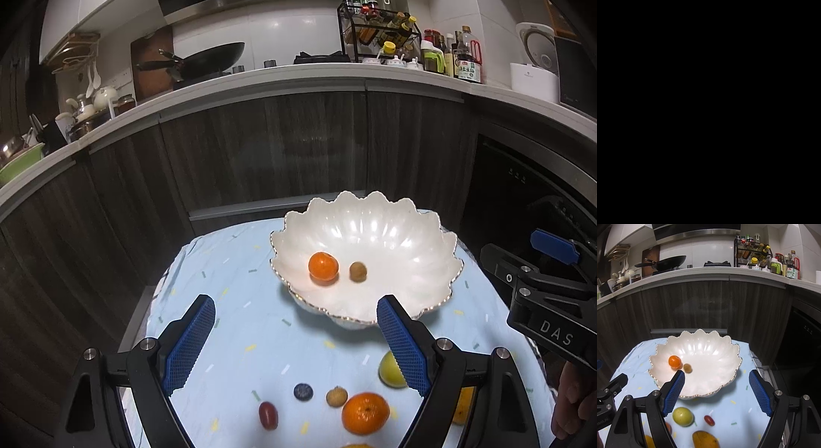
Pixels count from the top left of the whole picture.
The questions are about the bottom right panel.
Measured from the camera, the spot at pixel <781, 287> is forty-eight centimetres away.
Measured in 3D, the distance from the spot at pixel <652, 390> to the spot at pixel <781, 287> is eighty centimetres.
From the viewpoint of this photo, the spot at pixel <735, 422> is eighteen centimetres away.
The distance from the camera to the spot at pixel <675, 369> is thirty-four centimetres.
Looking through the camera, the spot at pixel <759, 284> is about fifty-one centimetres away.
The estimated depth of the spot at pixel <652, 390> from the camera is twenty-seven centimetres.
